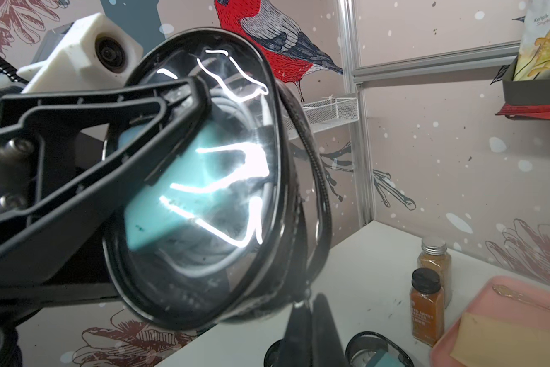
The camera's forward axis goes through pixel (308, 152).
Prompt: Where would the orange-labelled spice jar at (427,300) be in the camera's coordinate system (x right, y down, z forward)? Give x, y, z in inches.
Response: (7.2, 8.6, 17.1)

